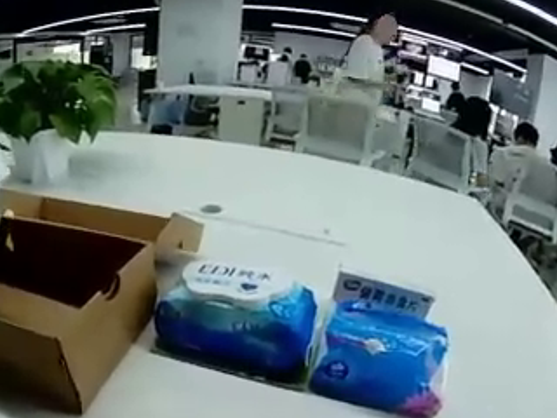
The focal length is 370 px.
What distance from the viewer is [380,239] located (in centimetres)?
65.5

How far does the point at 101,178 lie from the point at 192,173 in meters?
0.216

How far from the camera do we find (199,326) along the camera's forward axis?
0.319m

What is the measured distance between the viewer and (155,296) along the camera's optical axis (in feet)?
1.186

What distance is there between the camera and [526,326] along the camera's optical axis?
18.03 inches

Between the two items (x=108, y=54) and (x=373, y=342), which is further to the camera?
(x=108, y=54)

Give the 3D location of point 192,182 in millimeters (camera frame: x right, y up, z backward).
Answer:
(-190, 63, -808)

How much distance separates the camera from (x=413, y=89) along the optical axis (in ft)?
10.830

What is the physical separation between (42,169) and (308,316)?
2.390 ft

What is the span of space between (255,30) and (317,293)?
6892 millimetres

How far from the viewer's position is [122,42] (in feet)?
18.249

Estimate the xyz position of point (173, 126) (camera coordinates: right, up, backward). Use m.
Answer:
(-1.300, 1.092, -4.506)

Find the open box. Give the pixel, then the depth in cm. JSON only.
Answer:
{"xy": [44, 289], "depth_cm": 37.8}

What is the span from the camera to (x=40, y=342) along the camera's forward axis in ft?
0.684

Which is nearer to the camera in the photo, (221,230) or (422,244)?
(221,230)

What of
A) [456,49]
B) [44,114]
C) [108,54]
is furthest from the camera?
[108,54]

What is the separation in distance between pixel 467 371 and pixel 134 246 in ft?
1.287

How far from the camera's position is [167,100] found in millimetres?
4379
